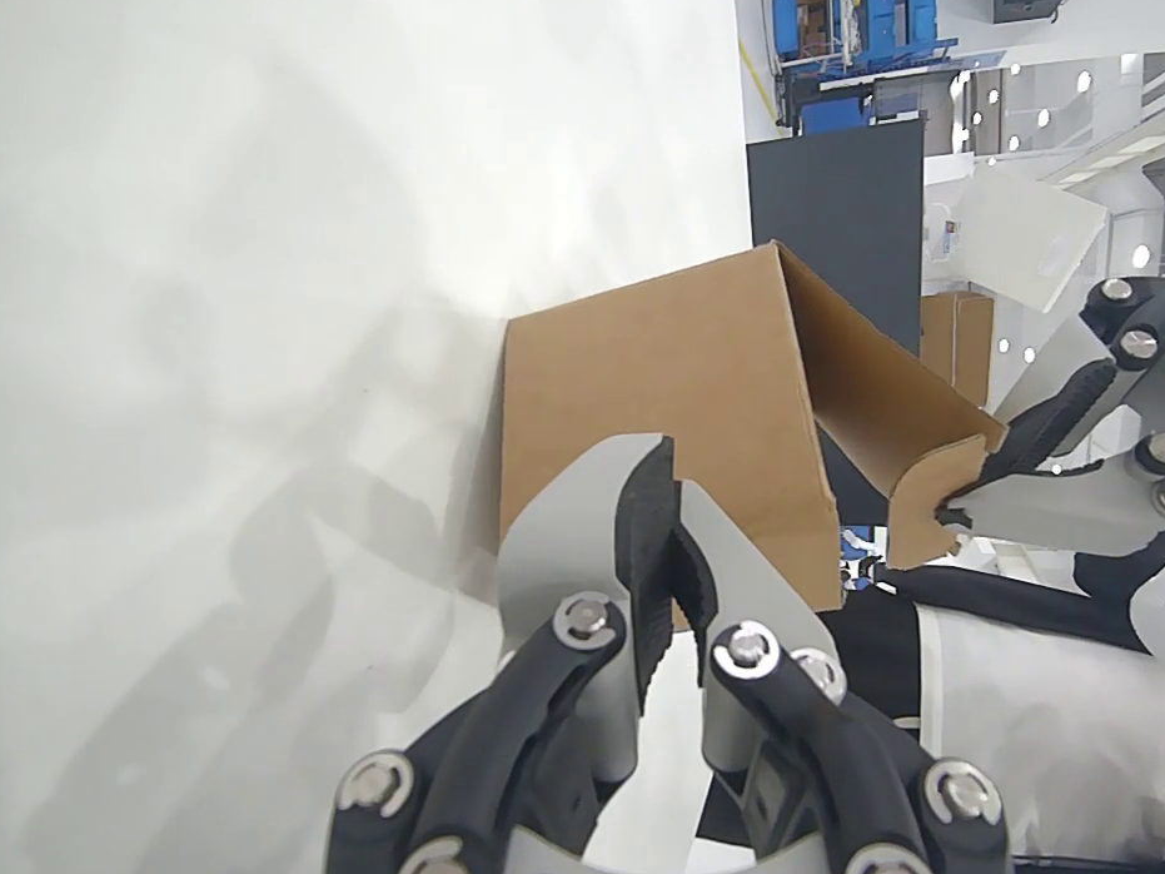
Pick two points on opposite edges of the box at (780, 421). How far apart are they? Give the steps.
Physical size ≈ 13.0 cm
Endpoints: (504, 355), (979, 469)
Apparent size = √((979 − 504)² + (469 − 355)²) = 488 px
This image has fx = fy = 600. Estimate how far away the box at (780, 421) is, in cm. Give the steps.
Distance = focal length × physical size ÷ apparent size = 600 × 13.0 ÷ 488 = 16.0 cm
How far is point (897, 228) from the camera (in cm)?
104.3
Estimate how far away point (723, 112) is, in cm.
47.6
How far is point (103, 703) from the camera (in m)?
0.079
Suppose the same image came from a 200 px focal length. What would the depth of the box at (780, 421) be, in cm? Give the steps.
Distance = focal length × physical size ÷ apparent size = 200 × 13.0 ÷ 488 = 5.3 cm
